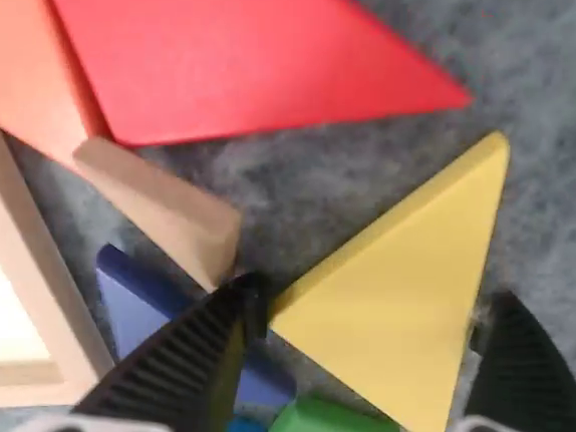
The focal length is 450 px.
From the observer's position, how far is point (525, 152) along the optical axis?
9.0 centimetres

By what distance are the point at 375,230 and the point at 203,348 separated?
44 millimetres

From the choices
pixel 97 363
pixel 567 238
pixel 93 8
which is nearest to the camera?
pixel 93 8

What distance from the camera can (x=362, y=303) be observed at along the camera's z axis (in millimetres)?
109

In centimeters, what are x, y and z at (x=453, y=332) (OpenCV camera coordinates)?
(4.0, 2.8, 11.2)

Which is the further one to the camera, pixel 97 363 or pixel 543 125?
pixel 97 363

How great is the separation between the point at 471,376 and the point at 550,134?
0.250 feet

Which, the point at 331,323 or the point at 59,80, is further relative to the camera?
the point at 331,323

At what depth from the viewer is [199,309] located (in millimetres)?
103

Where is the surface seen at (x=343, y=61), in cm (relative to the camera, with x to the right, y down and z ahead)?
(1.0, -2.7, 7.9)

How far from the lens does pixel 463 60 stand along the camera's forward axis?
8.1 centimetres

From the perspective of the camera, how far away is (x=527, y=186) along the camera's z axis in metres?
0.094

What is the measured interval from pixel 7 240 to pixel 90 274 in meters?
0.022

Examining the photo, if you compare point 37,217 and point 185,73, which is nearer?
point 185,73

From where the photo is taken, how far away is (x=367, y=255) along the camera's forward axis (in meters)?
0.101

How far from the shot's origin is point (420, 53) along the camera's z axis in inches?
3.16

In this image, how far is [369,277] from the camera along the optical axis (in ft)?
0.342

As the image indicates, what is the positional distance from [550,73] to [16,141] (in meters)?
0.110

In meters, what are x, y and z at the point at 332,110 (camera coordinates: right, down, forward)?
(0.008, -0.020, 0.084)

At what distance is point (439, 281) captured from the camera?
0.338 feet

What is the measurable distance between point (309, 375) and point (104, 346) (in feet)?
0.200

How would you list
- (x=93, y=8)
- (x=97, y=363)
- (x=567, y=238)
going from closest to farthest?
1. (x=93, y=8)
2. (x=567, y=238)
3. (x=97, y=363)

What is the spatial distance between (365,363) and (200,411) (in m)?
0.053
